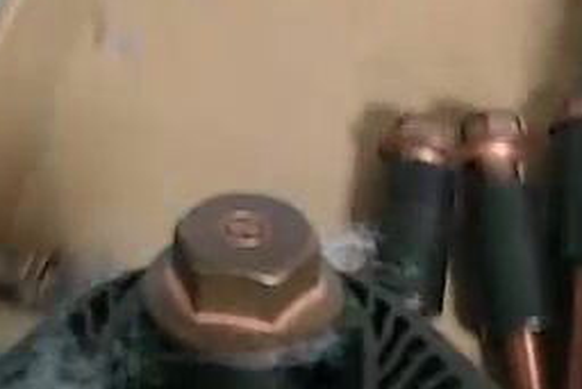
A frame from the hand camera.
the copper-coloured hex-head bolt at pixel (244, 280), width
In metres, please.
0.019 metres
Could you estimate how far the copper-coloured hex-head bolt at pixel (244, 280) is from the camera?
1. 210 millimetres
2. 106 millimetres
2. 106 millimetres
